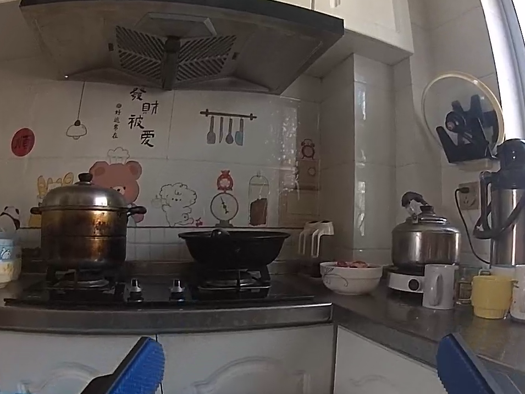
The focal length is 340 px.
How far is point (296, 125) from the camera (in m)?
1.301
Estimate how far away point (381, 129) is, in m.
1.147
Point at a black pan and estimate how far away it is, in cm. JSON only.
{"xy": [216, 248], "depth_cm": 84.5}
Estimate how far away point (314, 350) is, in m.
0.776
